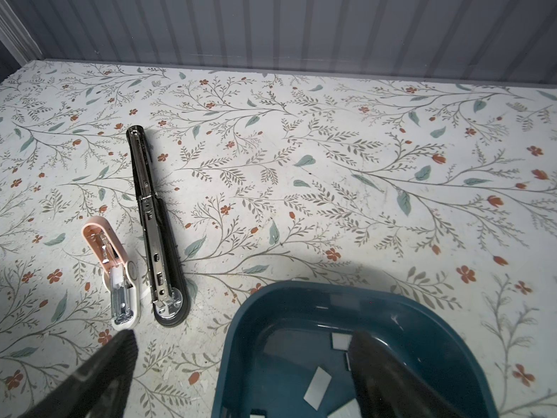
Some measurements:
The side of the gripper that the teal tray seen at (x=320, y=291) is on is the right.
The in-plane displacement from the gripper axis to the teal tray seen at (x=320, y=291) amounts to 61 mm right and 49 mm down.
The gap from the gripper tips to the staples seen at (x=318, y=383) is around 151 mm.
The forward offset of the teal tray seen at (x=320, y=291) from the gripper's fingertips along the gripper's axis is 75 mm.
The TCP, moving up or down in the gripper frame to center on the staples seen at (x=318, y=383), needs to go 126 mm down.
